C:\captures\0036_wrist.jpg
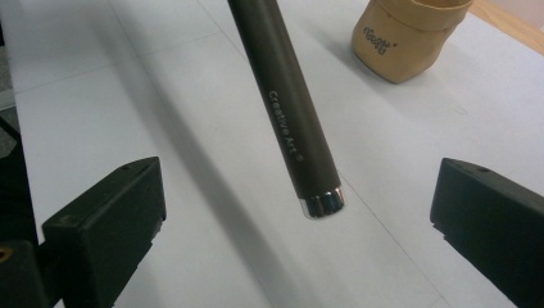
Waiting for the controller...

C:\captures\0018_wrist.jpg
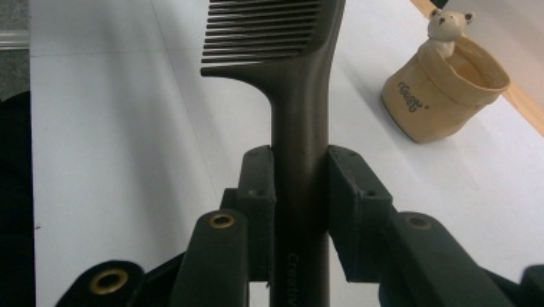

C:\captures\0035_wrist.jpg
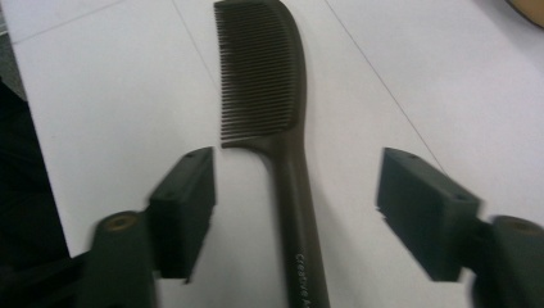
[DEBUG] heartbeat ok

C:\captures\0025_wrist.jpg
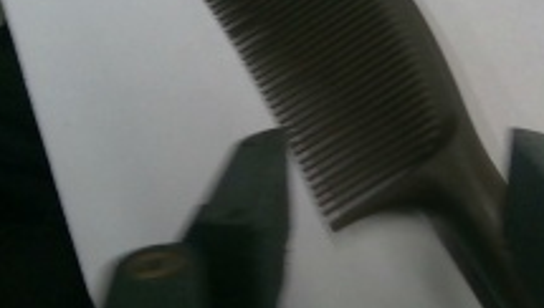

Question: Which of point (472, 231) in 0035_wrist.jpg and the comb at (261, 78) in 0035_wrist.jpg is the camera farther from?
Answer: comb at (261, 78) in 0035_wrist.jpg

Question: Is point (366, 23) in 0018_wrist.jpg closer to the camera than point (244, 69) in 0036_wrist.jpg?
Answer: No.

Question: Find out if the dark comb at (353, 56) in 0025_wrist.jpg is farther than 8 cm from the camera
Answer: Yes.

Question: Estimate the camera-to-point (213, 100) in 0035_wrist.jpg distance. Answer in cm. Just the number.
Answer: 16.9

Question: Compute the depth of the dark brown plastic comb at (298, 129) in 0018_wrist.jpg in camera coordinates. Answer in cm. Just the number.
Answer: 8.5

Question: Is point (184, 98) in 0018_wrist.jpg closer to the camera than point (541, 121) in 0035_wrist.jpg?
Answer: No.

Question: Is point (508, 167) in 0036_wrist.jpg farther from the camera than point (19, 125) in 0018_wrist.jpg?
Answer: No.

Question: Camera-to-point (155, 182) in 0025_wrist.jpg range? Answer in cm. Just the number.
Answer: 16.7

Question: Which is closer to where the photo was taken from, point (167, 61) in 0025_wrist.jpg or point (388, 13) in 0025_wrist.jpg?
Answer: point (388, 13) in 0025_wrist.jpg

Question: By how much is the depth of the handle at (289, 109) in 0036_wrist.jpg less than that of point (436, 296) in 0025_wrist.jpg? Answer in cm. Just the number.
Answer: 3.8

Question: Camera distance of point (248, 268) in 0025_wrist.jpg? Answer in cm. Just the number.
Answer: 7.5

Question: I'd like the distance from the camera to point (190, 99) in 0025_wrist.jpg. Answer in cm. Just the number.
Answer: 17.1

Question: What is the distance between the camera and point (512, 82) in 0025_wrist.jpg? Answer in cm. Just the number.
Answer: 14.9

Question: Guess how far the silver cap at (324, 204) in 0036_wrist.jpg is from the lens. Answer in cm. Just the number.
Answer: 10.5

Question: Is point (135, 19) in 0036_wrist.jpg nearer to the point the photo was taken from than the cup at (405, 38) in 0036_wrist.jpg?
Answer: No.

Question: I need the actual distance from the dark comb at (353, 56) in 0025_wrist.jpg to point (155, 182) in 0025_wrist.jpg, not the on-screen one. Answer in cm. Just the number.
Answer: 6.8

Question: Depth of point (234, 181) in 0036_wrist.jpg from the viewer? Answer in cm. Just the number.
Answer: 20.8

